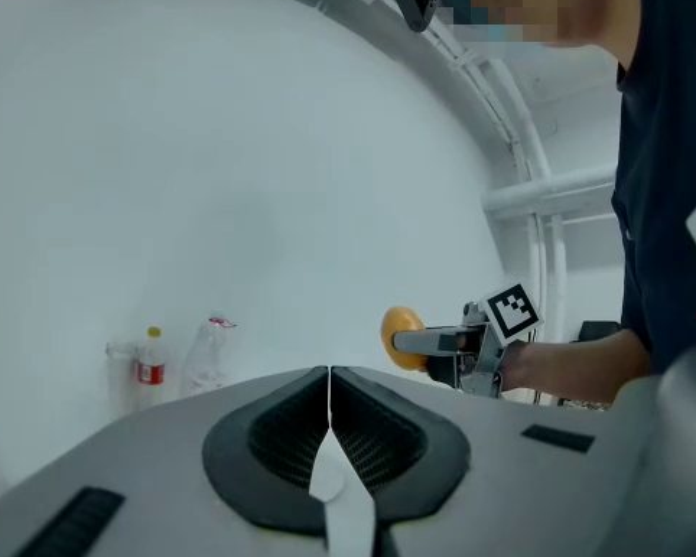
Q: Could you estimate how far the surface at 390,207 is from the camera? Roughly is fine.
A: Around 89 cm
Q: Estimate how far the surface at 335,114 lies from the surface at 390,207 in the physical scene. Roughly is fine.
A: Around 45 cm
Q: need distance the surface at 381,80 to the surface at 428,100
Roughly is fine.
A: Around 47 cm
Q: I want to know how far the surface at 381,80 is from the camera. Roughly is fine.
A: Around 93 cm
